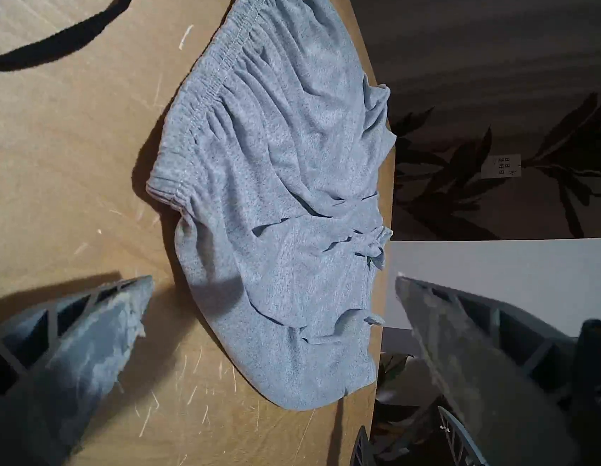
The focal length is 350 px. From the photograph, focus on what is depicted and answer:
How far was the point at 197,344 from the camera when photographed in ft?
0.59

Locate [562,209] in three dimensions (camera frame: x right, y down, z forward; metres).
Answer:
(0.846, -0.059, 1.047)

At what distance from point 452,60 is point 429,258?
2.211 ft

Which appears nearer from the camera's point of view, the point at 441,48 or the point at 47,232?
the point at 47,232

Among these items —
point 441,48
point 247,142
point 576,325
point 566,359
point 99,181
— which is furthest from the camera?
point 441,48

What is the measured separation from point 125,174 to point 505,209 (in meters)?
1.25

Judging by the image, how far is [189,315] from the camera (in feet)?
0.57

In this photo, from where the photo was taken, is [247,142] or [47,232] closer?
[47,232]

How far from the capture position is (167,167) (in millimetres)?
130

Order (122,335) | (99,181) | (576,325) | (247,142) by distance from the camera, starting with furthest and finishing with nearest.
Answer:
(576,325)
(247,142)
(99,181)
(122,335)

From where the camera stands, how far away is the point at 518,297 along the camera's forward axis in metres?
0.70

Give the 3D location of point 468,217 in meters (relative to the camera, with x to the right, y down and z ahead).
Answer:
(0.581, -0.044, 1.186)

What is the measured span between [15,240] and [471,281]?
0.81 meters

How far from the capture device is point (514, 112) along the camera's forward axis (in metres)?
1.19

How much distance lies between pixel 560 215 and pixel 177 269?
1265 mm

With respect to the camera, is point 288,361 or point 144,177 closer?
point 144,177

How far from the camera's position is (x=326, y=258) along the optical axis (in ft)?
1.06

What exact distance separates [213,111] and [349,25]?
1.147ft

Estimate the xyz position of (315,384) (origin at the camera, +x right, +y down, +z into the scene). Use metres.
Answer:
(0.013, 0.131, 0.304)

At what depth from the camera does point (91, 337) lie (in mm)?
77

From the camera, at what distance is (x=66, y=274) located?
114mm

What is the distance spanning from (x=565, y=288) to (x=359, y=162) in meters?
0.58

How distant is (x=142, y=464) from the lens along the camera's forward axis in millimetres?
145
